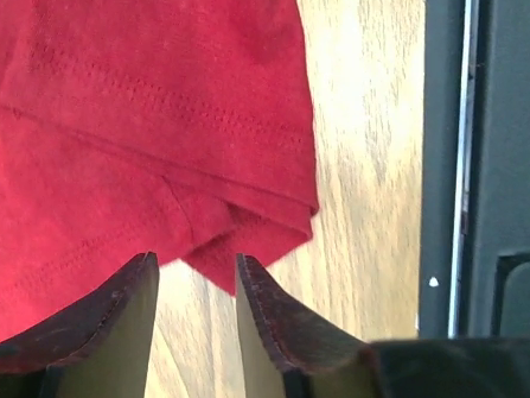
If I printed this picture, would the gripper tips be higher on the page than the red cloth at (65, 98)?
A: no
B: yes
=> A: no
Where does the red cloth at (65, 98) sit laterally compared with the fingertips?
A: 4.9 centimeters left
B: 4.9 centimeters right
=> A: 4.9 centimeters left
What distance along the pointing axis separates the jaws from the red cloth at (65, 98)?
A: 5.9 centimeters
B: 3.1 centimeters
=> A: 5.9 centimeters
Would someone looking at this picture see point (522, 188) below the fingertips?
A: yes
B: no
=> B: no
